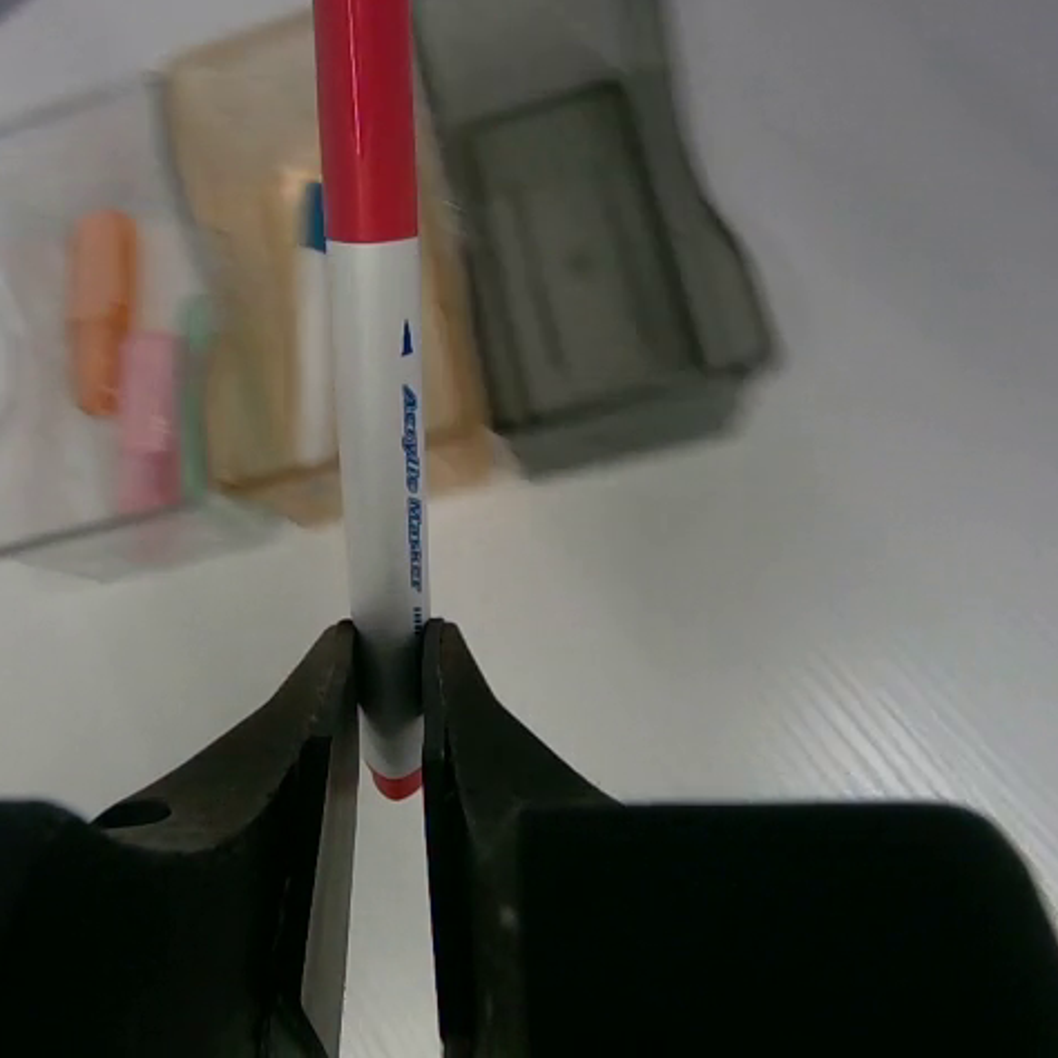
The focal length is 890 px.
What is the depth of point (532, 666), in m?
0.289
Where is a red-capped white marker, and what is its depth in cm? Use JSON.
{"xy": [373, 382], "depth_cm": 13.1}
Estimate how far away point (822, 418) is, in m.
0.288
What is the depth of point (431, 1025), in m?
0.270
